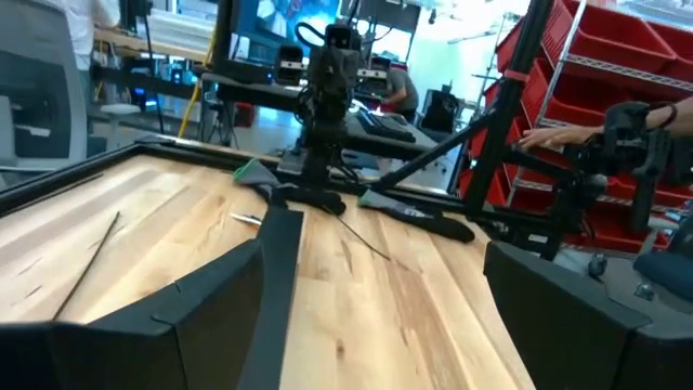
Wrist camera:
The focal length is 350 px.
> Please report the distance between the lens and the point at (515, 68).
Approximately 69.8 centimetres
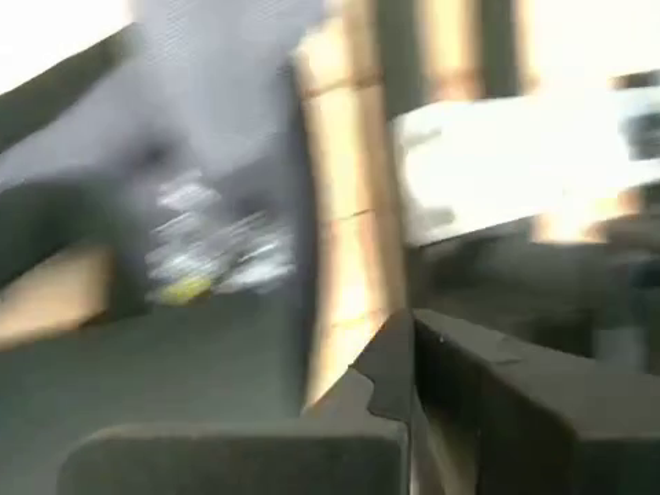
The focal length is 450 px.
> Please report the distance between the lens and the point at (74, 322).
Approximately 14.1 centimetres
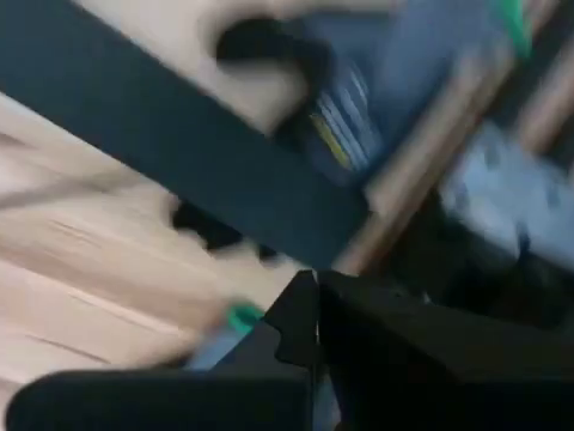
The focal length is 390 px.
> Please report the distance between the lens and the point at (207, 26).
Approximately 21.1 centimetres
